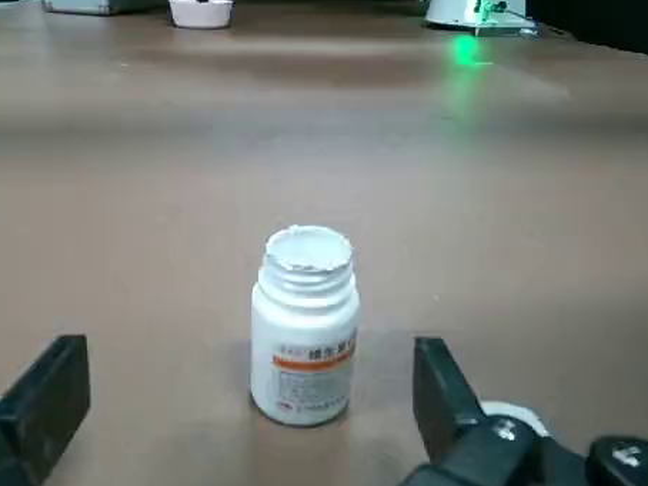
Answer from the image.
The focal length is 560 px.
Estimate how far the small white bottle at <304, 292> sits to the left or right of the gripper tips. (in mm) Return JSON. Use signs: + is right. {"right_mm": 14}
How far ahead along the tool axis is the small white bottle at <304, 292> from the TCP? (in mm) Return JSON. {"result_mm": 7}
